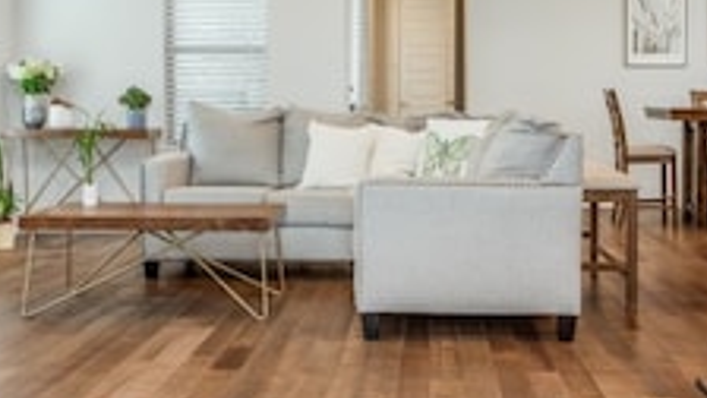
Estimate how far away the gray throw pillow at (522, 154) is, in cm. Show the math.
Endpoints: (480, 150), (562, 150)
Real span ≈ 35.2 cm
Span in pixels = 562 - 480 = 82 px
Focal length ≈ 920 px
Distance from the camera = focal length · real span / span in pixels = 920 · 35.2 / 82 = 394.9 cm
